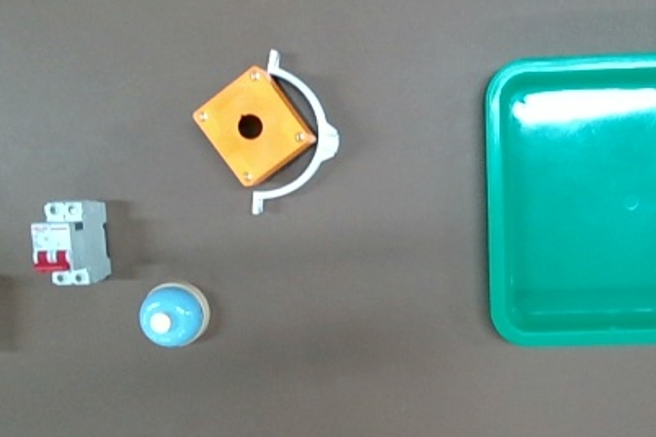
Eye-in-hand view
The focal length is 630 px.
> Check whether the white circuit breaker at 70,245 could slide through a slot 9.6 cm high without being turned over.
Yes
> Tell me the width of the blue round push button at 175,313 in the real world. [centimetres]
The true width of the blue round push button at 175,313 is 6 cm.
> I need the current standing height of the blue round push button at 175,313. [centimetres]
The blue round push button at 175,313 rises 4 cm from the table.
